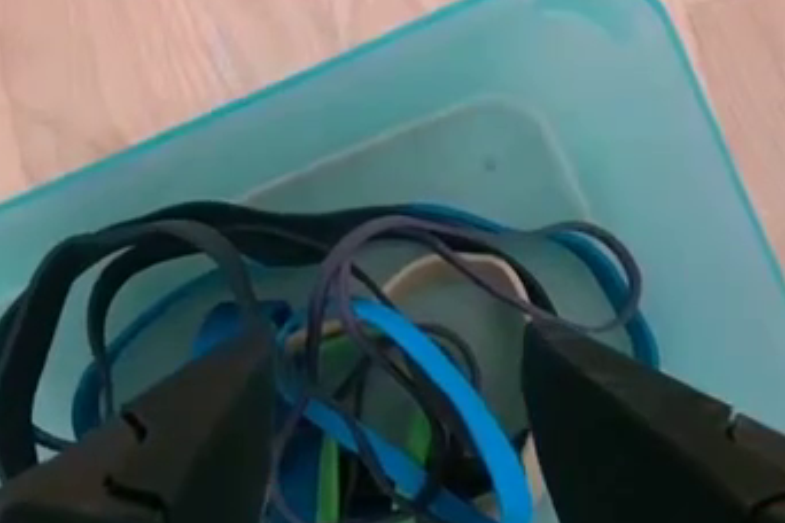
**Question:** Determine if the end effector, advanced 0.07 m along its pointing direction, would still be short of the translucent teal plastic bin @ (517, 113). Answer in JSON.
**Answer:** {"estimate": true}

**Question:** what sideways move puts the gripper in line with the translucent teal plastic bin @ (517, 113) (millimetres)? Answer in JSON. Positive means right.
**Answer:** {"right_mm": 40}

